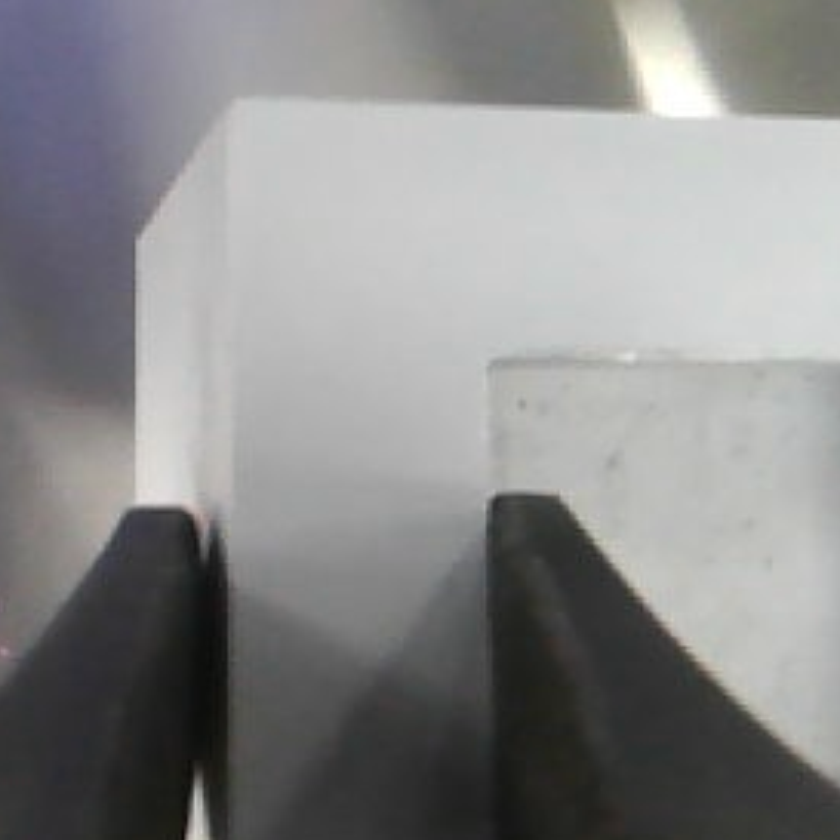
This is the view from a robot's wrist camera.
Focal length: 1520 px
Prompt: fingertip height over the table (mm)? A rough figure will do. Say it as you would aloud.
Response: two hundred nine millimetres

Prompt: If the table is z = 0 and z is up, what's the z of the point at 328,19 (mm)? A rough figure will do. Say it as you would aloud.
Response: zero millimetres

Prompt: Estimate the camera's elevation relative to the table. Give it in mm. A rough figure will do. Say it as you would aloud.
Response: three hundred thirty millimetres

